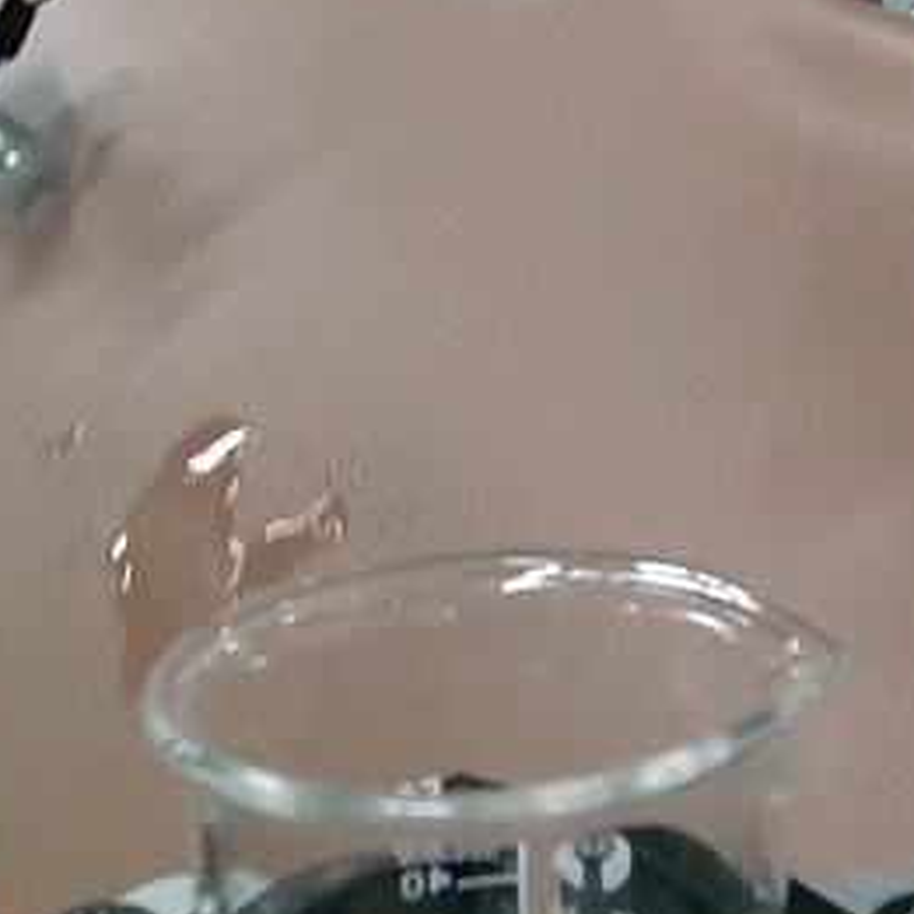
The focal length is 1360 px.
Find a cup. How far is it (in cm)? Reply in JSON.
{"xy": [516, 849], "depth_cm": 9.8}
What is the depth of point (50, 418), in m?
0.706
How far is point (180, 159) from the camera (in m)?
0.881
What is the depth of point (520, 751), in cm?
15.1
